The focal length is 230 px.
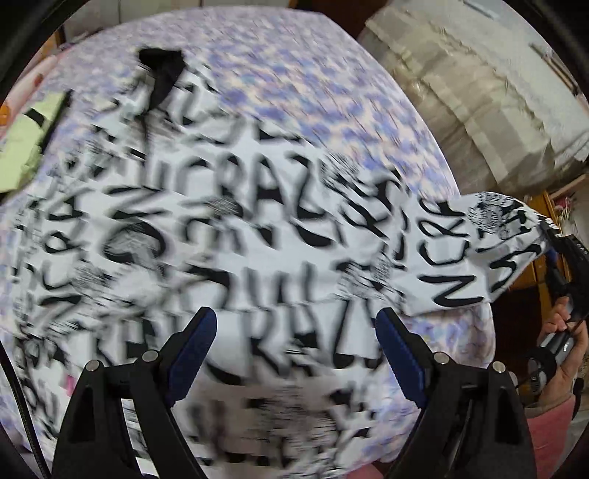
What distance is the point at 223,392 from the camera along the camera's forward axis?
218 millimetres

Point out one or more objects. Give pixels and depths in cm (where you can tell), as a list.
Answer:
- pink sleeve [550, 431]
- purple floral bedspread [295, 74]: 42.4 cm
- thin black cable [22, 405]

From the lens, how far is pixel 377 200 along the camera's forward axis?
332mm

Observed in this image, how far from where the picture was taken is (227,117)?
311mm

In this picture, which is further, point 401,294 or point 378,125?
point 378,125

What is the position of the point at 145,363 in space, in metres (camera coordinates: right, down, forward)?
(-0.055, 0.043, 0.064)

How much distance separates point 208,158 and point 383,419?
1.571ft

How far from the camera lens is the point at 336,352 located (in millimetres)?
259

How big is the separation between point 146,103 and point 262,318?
0.40m

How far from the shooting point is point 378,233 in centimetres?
31.7

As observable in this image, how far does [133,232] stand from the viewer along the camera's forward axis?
24.9 centimetres

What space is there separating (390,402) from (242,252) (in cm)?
31.5

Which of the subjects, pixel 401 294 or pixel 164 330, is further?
pixel 401 294

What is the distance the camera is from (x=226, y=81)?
36.3cm

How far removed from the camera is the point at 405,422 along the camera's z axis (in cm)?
26.7

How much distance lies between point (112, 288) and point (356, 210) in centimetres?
35.9

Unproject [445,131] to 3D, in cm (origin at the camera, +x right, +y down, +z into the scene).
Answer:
(71.5, -55.2, 78.3)

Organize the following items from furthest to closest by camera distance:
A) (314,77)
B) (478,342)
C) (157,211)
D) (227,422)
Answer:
(314,77)
(478,342)
(157,211)
(227,422)
